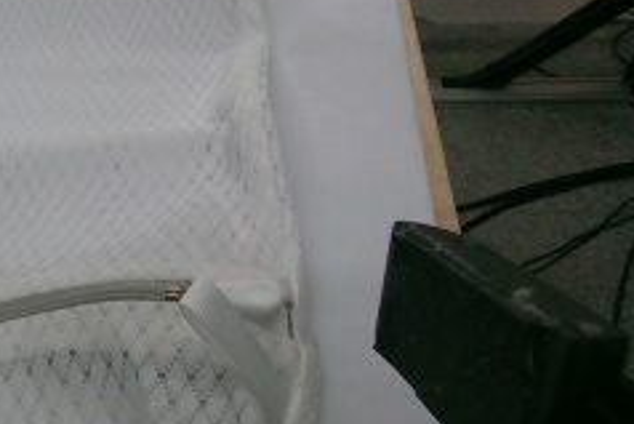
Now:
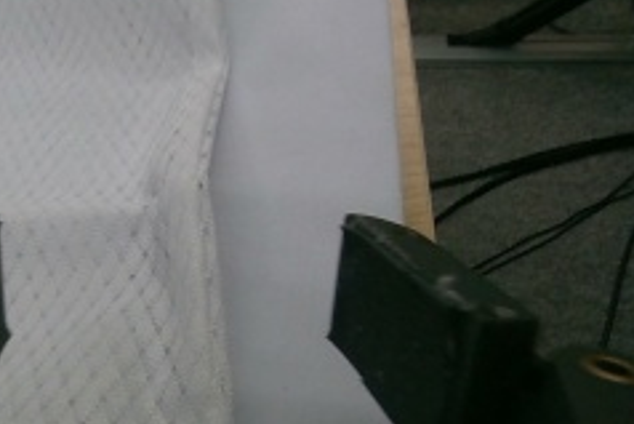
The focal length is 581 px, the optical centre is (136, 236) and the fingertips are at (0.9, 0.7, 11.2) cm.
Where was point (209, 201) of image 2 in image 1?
[272, 116]
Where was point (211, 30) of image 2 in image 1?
[255, 12]
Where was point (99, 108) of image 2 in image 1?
[167, 72]
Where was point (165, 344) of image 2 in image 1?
[243, 213]
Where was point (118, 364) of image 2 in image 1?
[206, 227]
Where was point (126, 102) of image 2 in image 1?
[188, 68]
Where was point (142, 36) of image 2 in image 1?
[197, 19]
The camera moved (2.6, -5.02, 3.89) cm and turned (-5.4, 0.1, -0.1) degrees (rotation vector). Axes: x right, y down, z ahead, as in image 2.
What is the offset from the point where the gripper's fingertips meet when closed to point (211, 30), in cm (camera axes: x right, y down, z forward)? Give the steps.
Same point in image 1: (255, 12)
Lens distortion: small
Corrected for the turn = (255, 12) rotated by (5.4, -0.1, 0.1) degrees = (259, -53)
Disparity in y = -53 − 30 = -83 px
Pixels from centre = -53 − 236 = -289 px
Depth = (focal length × move down − pixels from centre × move ahead) / disparity = (581 × (-5.02) − (-289) × 3.89) / (-83) = (-2916.62 − (-1124.21)) / (-83) = -1792.41 / (-83) = 21.6 cm
Right of the camera = (x − centre x) × depth / focal length = (211 − 136) × 21.6 / 581 = 2.8 cm
Down from the camera = (y − centre y) × depth / focal length = (30 − 236) × 21.6 / 581 = -7.7 cm
From the fingertips = (right, down, depth) − fingertips = (2.8, -7.7, 21.6) − (0.9, 0.7, 11.2) = (1.9, -8.4, 10.4) cm
Between the fingers? no
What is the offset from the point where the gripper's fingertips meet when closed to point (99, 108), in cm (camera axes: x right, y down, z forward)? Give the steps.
Same point in image 1: (167, 72)
Lens distortion: small
Corrected for the turn = (167, 72) rotated by (5.4, -0.1, 0.1) degrees = (167, 11)
Disparity in y = 11 − 108 = -97 px
Pixels from centre = 11 − 236 = -225 px
Depth = (focal length × move down − pixels from centre × move ahead) / disparity = (581 × (-5.02) − (-225) × 3.89) / (-97) = (-2916.62 − (-875.25)) / (-97) = -2041.37 / (-97) = 21.0 cm
Right of the camera = (x − centre x) × depth / focal length = (99 − 136) × 21.0 / 581 = -1.3 cm
Down from the camera = (y − centre y) × depth / focal length = (108 − 236) × 21.0 / 581 = -4.6 cm
From the fingertips = (right, down, depth) − fingertips = (-1.3, -4.6, 21.0) − (0.9, 0.7, 11.2) = (-2.2, -5.3, 9.8) cm
Between the fingers? no
